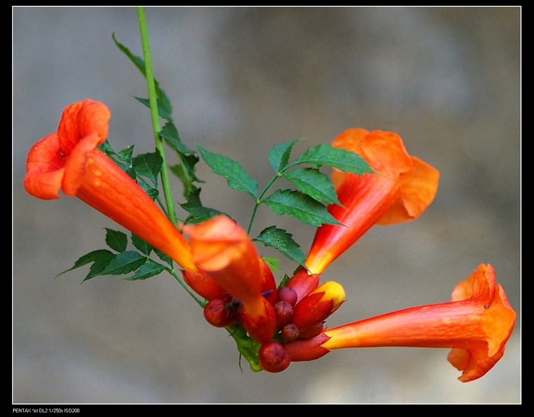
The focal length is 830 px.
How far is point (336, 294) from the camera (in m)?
0.295
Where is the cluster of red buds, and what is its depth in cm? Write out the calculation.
Location: (285, 306)
Edge pixels: (205, 307), (336, 309)
Apparent size = sqrt((336 - 205)^2 + (309 - 307)^2) = 131 px
Physical size: about 4.5 cm
Distance = focal length * physical size / apparent size = 830 * 4.5 / 131 = 28.5 cm
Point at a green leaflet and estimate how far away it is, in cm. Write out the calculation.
Location: (299, 207)
Edge pixels: (268, 196), (340, 223)
Apparent size = sqrt((340 - 268)^2 + (223 - 196)^2) = 77 px
Physical size: about 2.7 cm
Distance = focal length * physical size / apparent size = 830 * 2.7 / 77 = 29.1 cm
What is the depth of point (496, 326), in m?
0.303
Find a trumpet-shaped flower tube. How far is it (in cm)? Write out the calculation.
Location: (433, 328)
Edge pixels: (286, 347), (514, 317)
Apparent size = sqrt((514 - 286)^2 + (347 - 317)^2) = 230 px
Physical size: about 8.5 cm
Distance = focal length * physical size / apparent size = 830 * 8.5 / 230 = 30.7 cm
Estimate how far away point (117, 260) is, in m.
0.299
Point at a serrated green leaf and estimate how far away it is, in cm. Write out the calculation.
Location: (334, 159)
Edge pixels: (302, 154), (373, 171)
Apparent size = sqrt((373 - 302)^2 + (171 - 154)^2) = 73 px
Physical size: about 2.7 cm
Distance = focal length * physical size / apparent size = 830 * 2.7 / 73 = 30.7 cm
